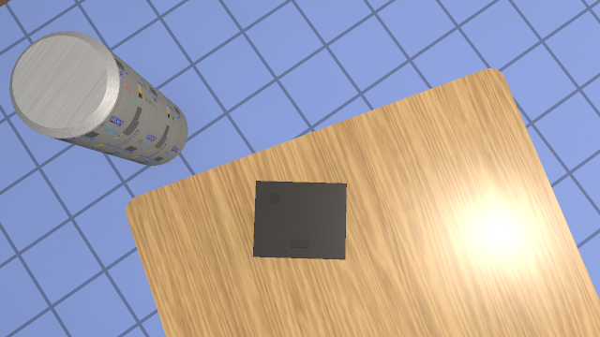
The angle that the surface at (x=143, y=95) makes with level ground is 90°.
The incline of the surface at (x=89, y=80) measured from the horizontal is 0°.
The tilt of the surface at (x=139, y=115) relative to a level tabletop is 90°.
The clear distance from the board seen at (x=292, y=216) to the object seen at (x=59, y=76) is 63 mm.
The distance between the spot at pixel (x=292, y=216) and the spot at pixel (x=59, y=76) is 175 mm.
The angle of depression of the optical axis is 84°.
